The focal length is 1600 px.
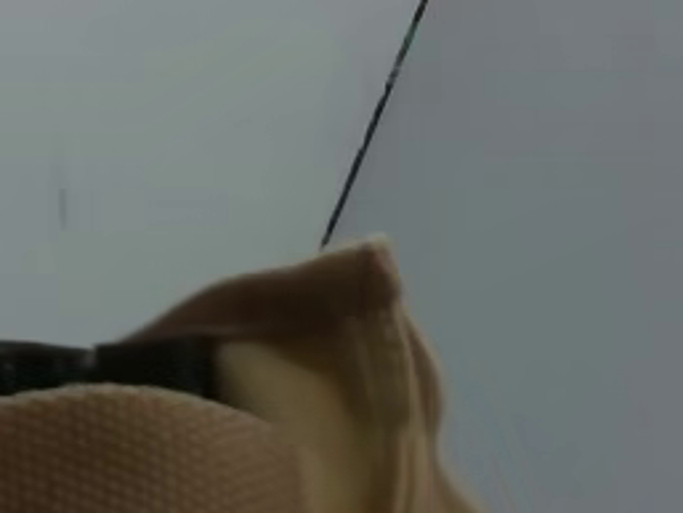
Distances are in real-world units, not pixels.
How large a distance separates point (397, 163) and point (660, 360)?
232 mm

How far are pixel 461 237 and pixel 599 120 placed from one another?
0.311 feet

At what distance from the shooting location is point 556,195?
0.859m

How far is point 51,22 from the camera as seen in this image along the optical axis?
0.856 meters

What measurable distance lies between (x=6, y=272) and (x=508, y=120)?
0.287 m

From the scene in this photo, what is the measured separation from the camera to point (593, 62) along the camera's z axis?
2.894ft

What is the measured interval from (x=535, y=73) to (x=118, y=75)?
22.9cm

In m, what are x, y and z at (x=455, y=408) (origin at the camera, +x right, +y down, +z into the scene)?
(0.059, 0.078, 0.841)

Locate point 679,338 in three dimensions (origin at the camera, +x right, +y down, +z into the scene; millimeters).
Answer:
(155, 39, 770)

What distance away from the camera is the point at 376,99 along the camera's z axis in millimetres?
971

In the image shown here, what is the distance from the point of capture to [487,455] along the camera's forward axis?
2.671 feet

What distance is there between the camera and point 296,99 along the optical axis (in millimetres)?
941

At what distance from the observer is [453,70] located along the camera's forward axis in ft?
3.109

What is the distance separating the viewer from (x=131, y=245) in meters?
0.889

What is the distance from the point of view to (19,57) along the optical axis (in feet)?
2.780

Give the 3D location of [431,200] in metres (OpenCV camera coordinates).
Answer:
(0.050, -0.031, 0.915)

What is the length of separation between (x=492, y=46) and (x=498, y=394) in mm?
219

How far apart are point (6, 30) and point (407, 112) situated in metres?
0.246
